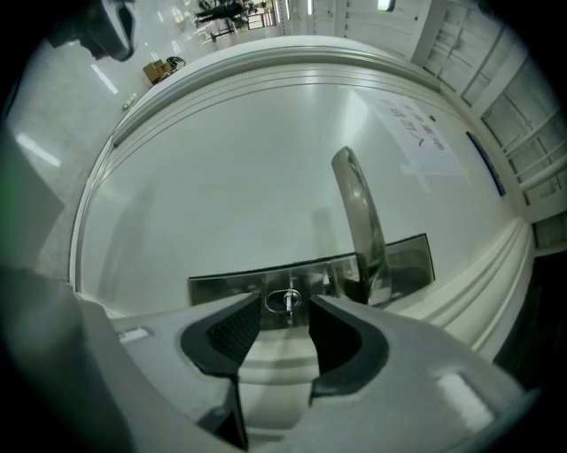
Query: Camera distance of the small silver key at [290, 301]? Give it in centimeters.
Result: About 13 centimeters
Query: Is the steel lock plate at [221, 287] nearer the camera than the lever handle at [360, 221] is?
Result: Nope
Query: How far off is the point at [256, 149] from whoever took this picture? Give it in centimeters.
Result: About 20 centimeters
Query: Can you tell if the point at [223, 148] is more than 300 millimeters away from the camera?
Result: Nope
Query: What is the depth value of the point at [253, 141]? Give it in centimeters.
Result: About 21 centimeters
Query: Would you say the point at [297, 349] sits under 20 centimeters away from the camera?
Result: Yep
